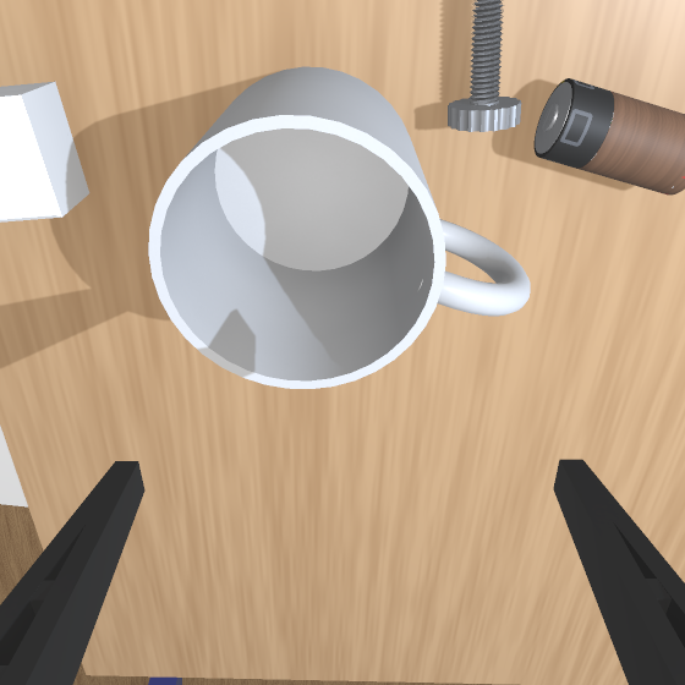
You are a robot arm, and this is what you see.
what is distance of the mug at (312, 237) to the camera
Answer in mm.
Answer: 238 mm.
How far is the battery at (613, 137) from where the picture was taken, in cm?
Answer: 19.6 cm.
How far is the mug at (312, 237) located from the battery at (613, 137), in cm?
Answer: 11.0 cm.
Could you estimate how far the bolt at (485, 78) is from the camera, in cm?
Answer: 19.6 cm.
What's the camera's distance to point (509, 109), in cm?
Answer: 19.5 cm.
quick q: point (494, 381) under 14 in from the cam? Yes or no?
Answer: Yes.
